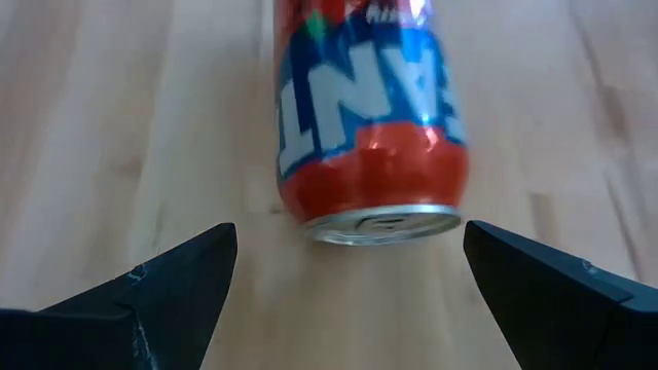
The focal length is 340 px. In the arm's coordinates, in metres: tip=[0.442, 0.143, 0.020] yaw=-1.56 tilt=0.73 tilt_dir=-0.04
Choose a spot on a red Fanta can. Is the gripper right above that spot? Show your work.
Red Fanta can: pixel (373, 157)
Where the gripper would land: (358, 241)
Offset right in the picture ≈ 0.001 m
Offset up in the picture ≈ 0.018 m
Picture right, in the arm's axes = (cos(yaw), sin(yaw)) = (cos(-1.56), sin(-1.56)) = (0.011, -1.000)
Picture up, in the arm's axes = (-sin(yaw), cos(yaw)) = (1.000, 0.011)
Move = offset right × picture right + offset up × picture up = 0.001 × (0.011, -1.000) + 0.018 × (1.000, 0.011) = (0.018, -0.001) m
New position = tip + move = (0.442, 0.143) + (0.018, -0.001) = (0.460, 0.142) m
Distance to move = √(0.018² + (-0.001)²) = 0.018 m
Lined up (within 0.02 m)? 0.018 < 0.02, so yes
